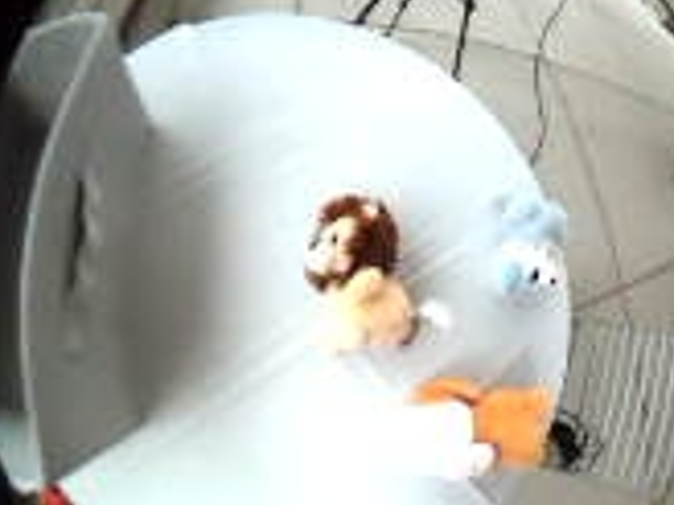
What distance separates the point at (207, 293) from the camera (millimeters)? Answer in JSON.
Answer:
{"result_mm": 333}
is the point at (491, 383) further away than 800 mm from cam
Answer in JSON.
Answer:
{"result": false}
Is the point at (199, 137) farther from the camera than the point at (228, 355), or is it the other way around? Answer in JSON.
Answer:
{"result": "point at (199, 137)"}
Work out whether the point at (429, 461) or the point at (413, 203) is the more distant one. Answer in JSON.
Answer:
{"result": "point at (413, 203)"}
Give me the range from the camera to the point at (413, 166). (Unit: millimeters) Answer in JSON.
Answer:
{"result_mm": 388}
